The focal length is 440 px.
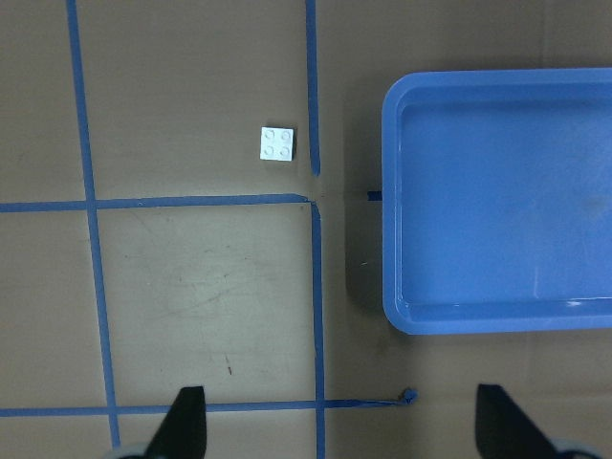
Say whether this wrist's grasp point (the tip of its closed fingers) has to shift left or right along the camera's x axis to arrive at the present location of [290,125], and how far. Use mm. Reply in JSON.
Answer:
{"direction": "left", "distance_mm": 32}

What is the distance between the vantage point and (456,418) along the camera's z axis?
52.0 cm

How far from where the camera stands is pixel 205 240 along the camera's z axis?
0.485m

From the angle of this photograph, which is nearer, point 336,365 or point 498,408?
point 498,408

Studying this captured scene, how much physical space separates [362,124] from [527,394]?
36.5 cm

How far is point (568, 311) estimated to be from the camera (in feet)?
1.564

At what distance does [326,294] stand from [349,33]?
276 mm

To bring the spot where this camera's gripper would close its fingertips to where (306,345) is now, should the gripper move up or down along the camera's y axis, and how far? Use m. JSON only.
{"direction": "down", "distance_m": 0.073}

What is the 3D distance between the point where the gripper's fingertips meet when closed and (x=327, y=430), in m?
0.402

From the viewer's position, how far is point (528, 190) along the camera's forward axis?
18.73 inches

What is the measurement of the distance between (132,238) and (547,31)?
0.486 metres

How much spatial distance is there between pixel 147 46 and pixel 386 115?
0.830 feet

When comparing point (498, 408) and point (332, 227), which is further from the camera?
point (332, 227)

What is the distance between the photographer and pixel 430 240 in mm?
485

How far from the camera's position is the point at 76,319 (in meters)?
0.498

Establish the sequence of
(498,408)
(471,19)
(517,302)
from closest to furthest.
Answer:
(498,408) → (471,19) → (517,302)

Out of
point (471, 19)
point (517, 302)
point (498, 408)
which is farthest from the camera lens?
point (517, 302)

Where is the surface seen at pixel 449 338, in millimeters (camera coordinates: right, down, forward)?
(161, 121, 504)

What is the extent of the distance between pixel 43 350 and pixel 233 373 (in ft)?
0.713

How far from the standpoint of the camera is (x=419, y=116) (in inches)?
18.22

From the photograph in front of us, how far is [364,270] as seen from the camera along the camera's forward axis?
0.491 m

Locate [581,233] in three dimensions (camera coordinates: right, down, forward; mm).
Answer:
(299, 3, 483)

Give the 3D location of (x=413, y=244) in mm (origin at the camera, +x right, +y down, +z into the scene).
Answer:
(115, 14, 485)

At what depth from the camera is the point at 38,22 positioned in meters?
0.448

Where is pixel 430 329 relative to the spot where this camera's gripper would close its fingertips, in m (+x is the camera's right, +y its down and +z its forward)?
(0.116, 0.046, 0.306)

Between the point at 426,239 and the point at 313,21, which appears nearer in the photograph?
the point at 313,21
